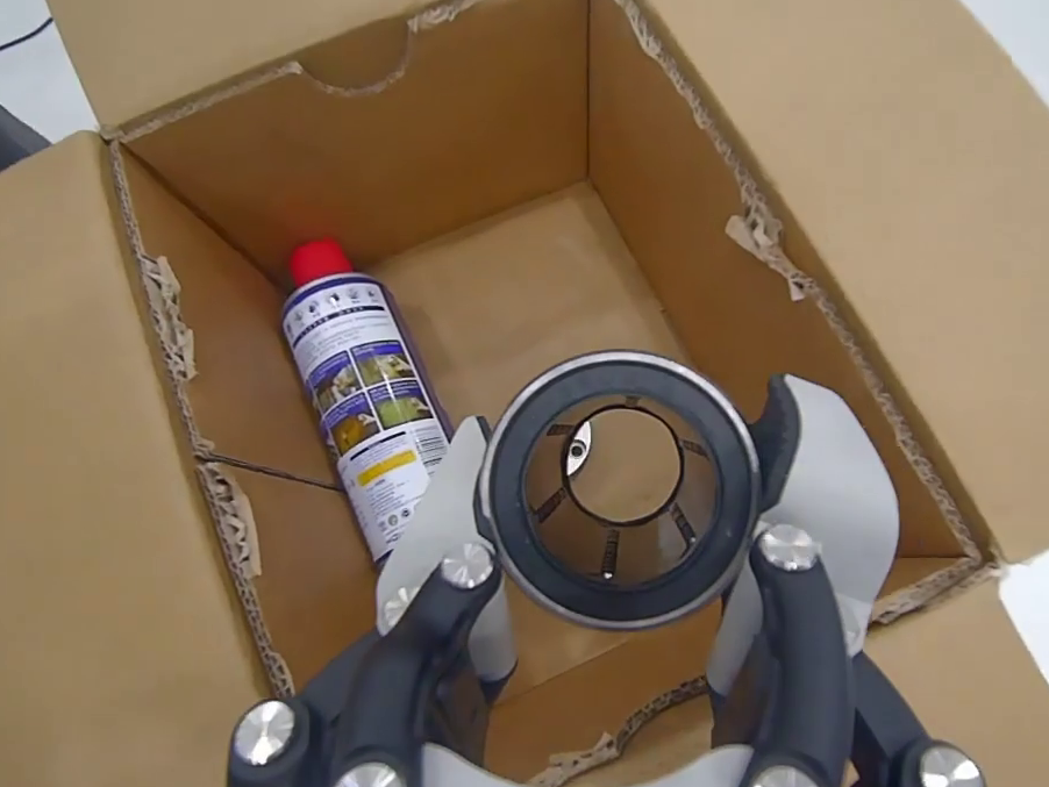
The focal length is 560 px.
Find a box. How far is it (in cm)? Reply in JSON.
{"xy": [727, 137], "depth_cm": 21.7}
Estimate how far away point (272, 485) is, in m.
0.226
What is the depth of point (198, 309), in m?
0.233
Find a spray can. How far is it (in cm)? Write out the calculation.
Position in the image: (385, 431)
Edge pixels: (316, 413), (420, 371)
Apparent size = √((420 - 316)² + (413 - 371)²) = 112 px
Real size ≈ 5.7 cm
Depth = focal length · real size / apparent size = 560 · 5.7 / 112 = 28.5 cm
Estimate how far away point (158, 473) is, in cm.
18.4
